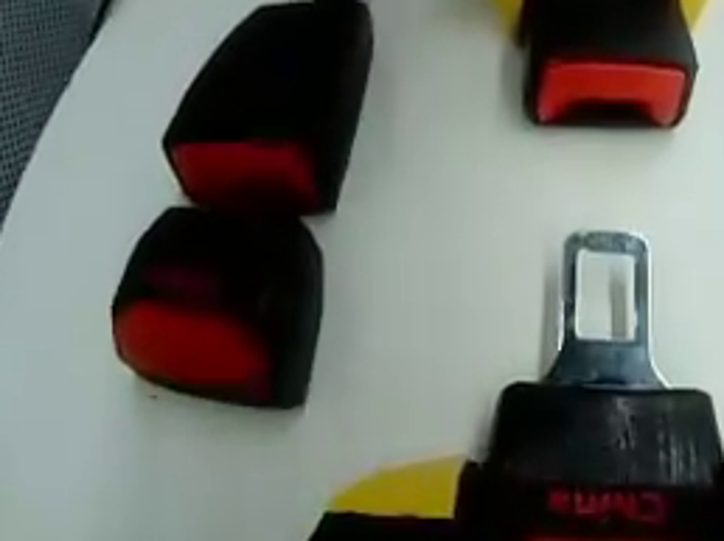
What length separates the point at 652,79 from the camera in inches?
5.83

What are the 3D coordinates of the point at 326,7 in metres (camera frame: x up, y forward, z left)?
(0.082, 0.178, 0.016)

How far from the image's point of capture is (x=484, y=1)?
0.210 m

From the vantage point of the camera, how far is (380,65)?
0.203 metres

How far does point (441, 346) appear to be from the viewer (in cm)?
15.1

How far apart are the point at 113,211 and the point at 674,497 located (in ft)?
0.615

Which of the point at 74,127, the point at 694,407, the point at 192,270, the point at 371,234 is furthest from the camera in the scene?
the point at 74,127

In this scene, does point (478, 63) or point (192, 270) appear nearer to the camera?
point (192, 270)

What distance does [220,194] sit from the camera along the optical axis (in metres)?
0.169

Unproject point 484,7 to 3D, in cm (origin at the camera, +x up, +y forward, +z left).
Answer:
(10.1, 20.9, -4.2)

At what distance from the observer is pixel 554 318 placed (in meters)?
0.147

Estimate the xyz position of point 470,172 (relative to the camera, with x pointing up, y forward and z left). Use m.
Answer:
(0.029, 0.174, -0.032)

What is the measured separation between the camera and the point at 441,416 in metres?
0.142

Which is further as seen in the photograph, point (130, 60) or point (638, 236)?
point (130, 60)

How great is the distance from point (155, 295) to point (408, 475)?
0.074 m

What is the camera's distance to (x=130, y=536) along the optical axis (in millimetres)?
144

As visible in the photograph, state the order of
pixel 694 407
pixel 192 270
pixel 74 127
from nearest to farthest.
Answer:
pixel 694 407
pixel 192 270
pixel 74 127

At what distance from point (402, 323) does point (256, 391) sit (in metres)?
0.043

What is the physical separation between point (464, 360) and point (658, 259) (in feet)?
0.199

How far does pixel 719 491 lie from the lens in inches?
3.67

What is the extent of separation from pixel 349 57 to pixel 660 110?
95mm

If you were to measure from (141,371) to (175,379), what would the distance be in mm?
10

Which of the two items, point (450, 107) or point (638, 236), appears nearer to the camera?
point (638, 236)
